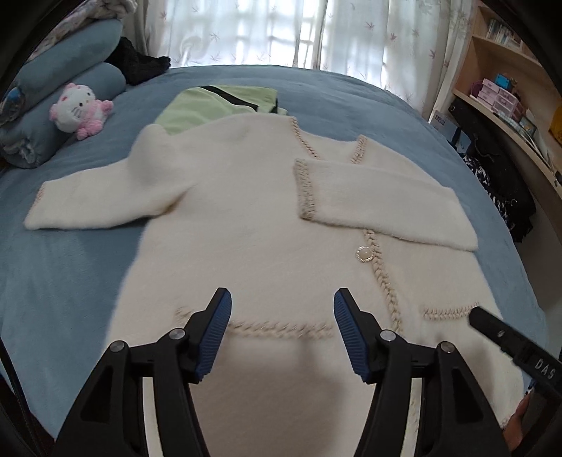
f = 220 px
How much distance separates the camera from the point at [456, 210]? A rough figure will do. Somewhere near 346 millimeters.
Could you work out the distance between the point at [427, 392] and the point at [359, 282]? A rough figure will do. Just about 175 millimeters.
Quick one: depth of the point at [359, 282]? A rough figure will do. Estimated at 222 millimeters.
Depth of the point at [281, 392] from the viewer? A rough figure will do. Depth: 147 millimeters.
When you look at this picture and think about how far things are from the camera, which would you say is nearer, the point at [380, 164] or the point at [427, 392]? The point at [427, 392] is closer to the camera.
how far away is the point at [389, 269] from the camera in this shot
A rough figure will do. Somewhere near 241 millimeters.
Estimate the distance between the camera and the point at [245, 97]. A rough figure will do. Roughly 463 millimeters from the viewpoint.
